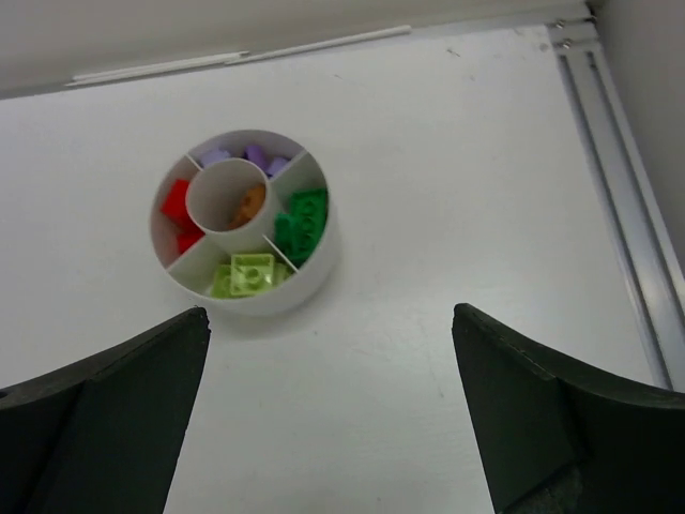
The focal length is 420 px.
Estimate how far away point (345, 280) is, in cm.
40.4
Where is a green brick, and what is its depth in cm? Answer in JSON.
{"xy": [253, 272], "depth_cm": 33.0}
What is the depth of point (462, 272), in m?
0.40
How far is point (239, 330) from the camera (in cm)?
39.9
